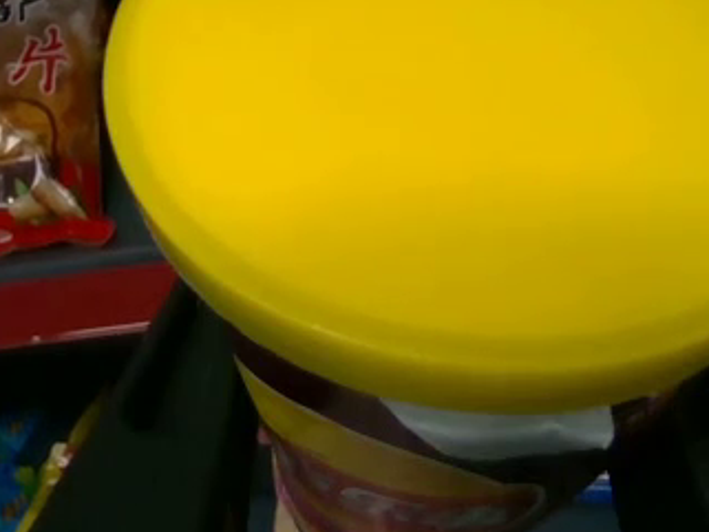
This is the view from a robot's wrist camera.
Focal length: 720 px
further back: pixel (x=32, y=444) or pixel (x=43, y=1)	pixel (x=32, y=444)
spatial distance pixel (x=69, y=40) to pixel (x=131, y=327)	7.7 inches
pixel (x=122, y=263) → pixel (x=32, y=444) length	20.6 inches
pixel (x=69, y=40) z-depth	17.9 inches
